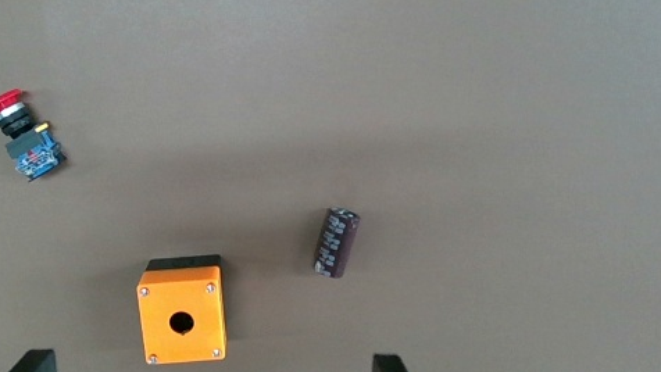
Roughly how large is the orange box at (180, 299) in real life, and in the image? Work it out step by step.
Real size ≈ 9.4 cm
Edge pixels: (177, 259), (185, 361)
Size in the image = √((185 - 177)² + (361 - 259)²) = 102 px
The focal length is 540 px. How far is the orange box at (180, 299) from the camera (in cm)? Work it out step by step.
Depth = focal length × real size / size in the image = 540 × 9.4 / 102 = 49.8 cm
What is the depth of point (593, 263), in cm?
54.4
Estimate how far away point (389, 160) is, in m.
0.515
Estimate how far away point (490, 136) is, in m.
0.513
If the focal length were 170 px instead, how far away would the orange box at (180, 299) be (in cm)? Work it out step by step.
Depth = focal length × real size / size in the image = 170 × 9.4 / 102 = 15.7 cm
